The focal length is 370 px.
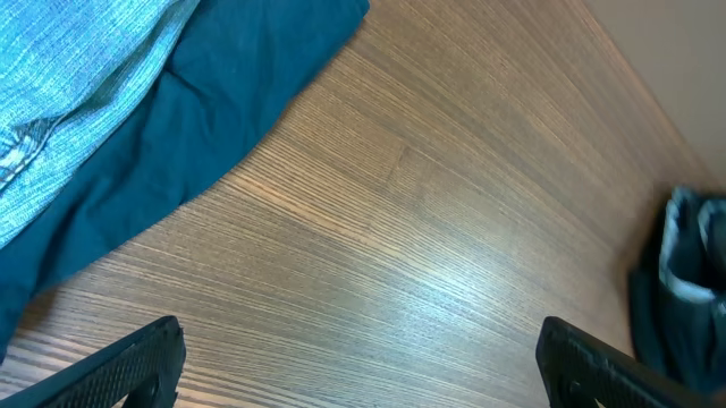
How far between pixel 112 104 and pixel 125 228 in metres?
0.070

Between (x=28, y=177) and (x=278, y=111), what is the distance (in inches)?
5.41

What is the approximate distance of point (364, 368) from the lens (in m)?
0.312

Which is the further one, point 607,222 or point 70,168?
point 607,222

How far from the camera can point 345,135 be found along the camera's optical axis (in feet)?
0.961

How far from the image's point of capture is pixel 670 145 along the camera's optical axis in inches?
21.98

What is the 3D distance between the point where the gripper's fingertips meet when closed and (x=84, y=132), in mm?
184

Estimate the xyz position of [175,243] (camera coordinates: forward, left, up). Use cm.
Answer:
(23.8, 12.2, -2.5)

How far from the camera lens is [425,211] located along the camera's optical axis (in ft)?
1.101

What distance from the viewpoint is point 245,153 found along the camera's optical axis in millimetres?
244

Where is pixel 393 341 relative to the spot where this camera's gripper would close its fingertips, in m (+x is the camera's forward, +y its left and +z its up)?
(0.230, -0.027, -0.087)

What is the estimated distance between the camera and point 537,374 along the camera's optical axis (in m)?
0.429

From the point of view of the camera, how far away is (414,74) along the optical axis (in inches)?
12.67

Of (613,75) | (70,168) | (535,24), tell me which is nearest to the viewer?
(70,168)

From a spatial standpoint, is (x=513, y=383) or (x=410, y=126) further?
(x=513, y=383)

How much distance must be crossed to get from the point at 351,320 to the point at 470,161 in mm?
187

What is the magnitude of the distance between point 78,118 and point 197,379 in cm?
17.7

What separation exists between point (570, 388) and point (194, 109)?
23.0 cm

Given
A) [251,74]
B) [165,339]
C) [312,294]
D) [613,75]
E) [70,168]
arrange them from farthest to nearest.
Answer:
[613,75]
[312,294]
[251,74]
[70,168]
[165,339]

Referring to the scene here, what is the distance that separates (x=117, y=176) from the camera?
203 millimetres

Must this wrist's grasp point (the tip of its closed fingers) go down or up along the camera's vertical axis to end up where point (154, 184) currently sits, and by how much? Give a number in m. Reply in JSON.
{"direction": "up", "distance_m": 0.046}

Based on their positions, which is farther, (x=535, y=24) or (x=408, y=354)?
(x=535, y=24)

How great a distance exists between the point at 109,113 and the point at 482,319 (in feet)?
1.175

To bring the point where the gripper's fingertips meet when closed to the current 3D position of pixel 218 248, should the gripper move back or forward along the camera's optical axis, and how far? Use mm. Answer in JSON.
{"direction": "forward", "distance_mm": 156}

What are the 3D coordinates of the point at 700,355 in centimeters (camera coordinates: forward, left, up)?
(51.8, -47.8, -21.3)

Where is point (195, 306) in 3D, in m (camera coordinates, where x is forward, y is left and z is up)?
(0.245, 0.112, -0.068)

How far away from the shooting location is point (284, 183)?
27.0 cm
